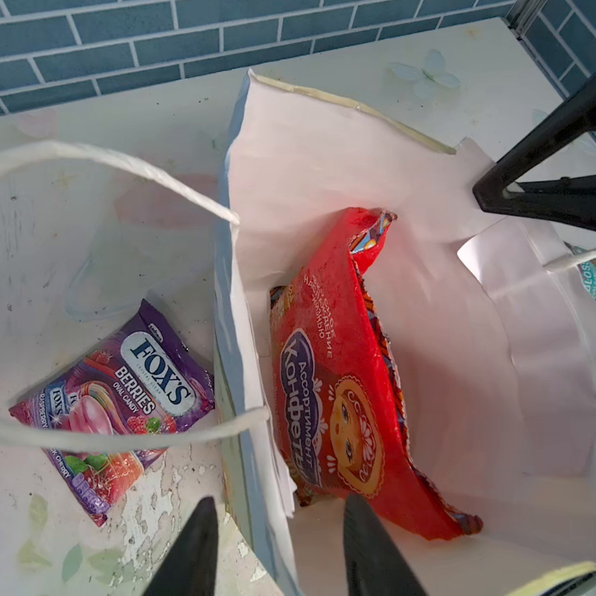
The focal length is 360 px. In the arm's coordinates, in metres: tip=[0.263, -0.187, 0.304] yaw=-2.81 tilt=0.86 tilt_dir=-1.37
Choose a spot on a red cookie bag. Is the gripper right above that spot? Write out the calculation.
Red cookie bag: pixel (342, 385)
Spot straight below the gripper: (270, 492)
Gap right in the image ≈ 0.059 m
Gap up in the image ≈ 0.048 m
Image right, in the arm's axes = (cos(yaw), sin(yaw)) = (cos(-2.81), sin(-2.81)) = (-0.946, -0.326)
Image up, in the arm's axes = (-sin(yaw), cos(yaw)) = (0.326, -0.946)
Move = gap right × image right + gap up × image up = 0.059 × (-0.946, -0.326) + 0.048 × (0.326, -0.946) = (-0.040, -0.065) m
New position = tip + move = (0.263, -0.187) + (-0.040, -0.065) = (0.223, -0.252) m
Distance to move = √((-0.040)² + (-0.065)²) = 0.076 m
Lined up (within 0.02 m)? 0.076 ≥ 0.02, so no
